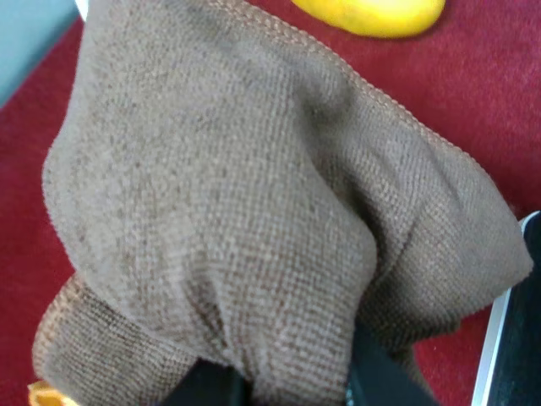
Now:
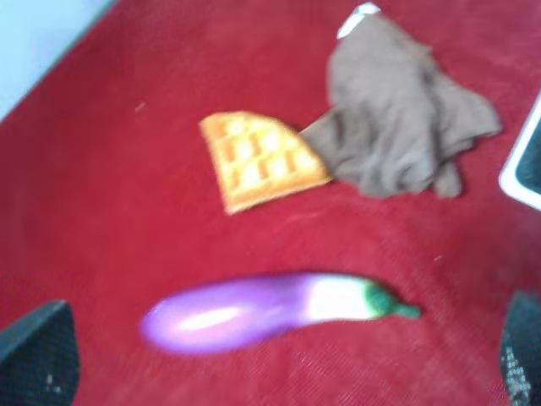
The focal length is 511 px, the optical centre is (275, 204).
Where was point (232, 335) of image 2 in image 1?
out of view
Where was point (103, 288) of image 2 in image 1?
out of view
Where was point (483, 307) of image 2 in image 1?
out of view
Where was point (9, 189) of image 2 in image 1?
out of view
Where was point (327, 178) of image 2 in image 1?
out of view
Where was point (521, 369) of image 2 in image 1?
on the gripper
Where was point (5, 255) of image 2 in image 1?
out of view
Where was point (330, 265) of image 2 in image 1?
out of view
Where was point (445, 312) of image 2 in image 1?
out of view
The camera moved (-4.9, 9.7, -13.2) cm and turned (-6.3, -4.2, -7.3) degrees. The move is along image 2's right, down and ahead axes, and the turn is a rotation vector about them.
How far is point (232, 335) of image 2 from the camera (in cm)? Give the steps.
Match in image 1: out of view, so can't triangulate
Estimated depth ≈ 36.5 cm
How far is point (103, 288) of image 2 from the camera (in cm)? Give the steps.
Match in image 1: out of view, so can't triangulate
Estimated depth ≈ 43.8 cm
